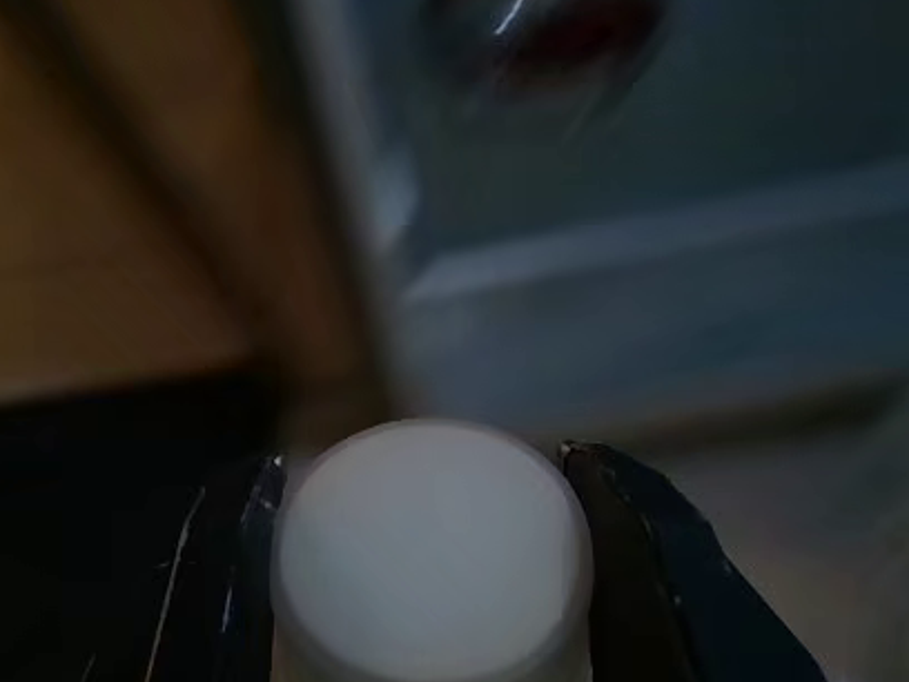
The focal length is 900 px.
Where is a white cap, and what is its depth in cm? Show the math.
Pixel: (433, 571)
Edge pixels: (272, 590), (589, 590)
Size in pixels = 589 − 272 = 317 px
Physical size ≈ 3.1 cm
Distance = focal length × physical size / size in pixels = 900 × 3.1 / 317 = 8.8 cm
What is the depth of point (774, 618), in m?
0.074
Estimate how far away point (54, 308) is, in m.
0.888
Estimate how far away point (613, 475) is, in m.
0.092
